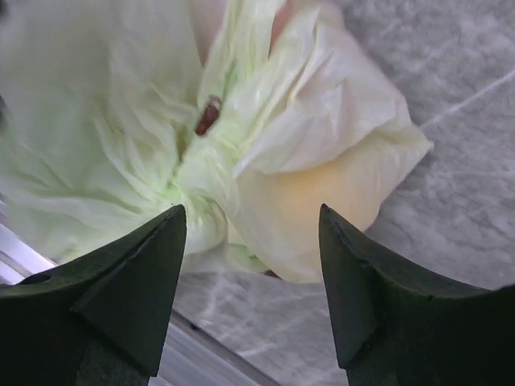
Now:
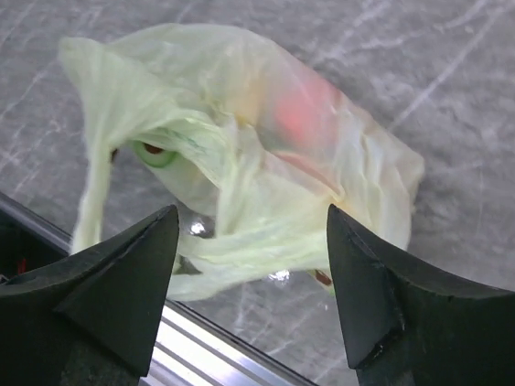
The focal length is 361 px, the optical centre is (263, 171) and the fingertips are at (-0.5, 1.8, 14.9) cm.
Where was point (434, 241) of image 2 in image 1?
[481, 259]
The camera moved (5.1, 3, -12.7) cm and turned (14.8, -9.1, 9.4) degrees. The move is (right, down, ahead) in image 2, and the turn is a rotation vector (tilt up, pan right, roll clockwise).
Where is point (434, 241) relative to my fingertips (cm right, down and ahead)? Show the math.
In image 1: (481, 259)
Lens distortion: small
Corrected for the turn = (481, 259) rotated by (-14.8, 9.1, -9.4) degrees = (620, 333)
Parallax in x = 620 - 434 = 186 px
Pixels from centre = 620 - 263 = 357 px
Depth = (focal length * move right - pixels from centre * move ahead) / parallax = (361 * 5.1 - 357 * (-12.7)) / 186 = (1841.1 - (-4533.9)) / 186 = 6375 / 186 = 34.3 cm
Right of the camera: about 16.4 cm
Down from the camera: about 6.8 cm
Offset = (right, down, depth) - fingertips = (16.4, 6.8, 34.3) - (-0.5, 1.8, 14.9) = (16.9, 5.0, 19.4) cm
Between the fingers? no
